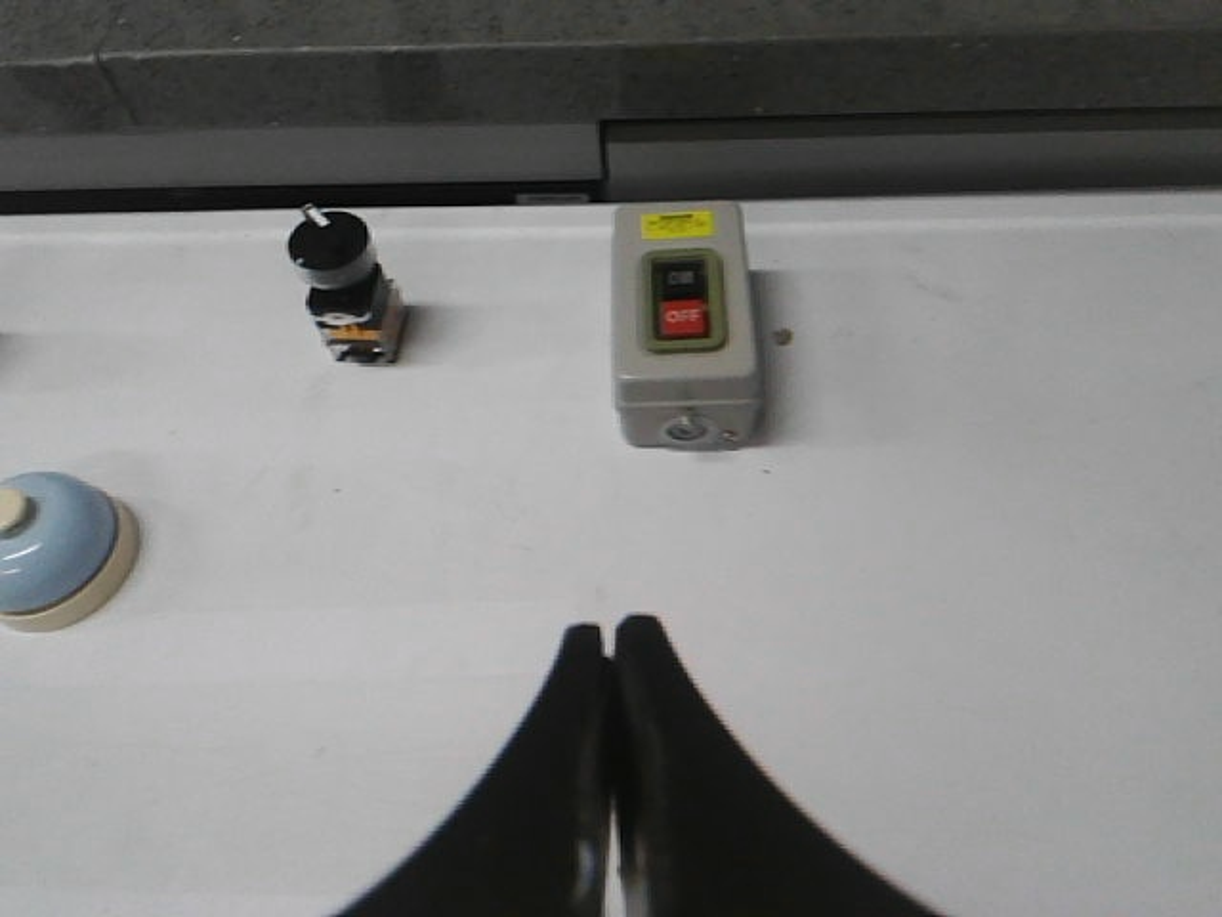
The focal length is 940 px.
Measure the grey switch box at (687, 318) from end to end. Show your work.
Real span ≈ 10.7 cm
Edge pixels: (687, 203), (687, 447)
Span in pixels = 447 − 203 = 244 px
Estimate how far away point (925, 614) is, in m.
0.352
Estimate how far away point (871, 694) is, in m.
0.337
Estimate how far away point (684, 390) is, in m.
0.368
